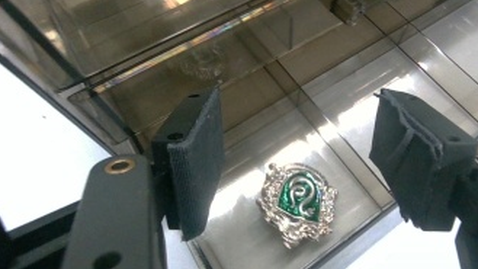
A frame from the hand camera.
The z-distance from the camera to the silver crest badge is 6 in.
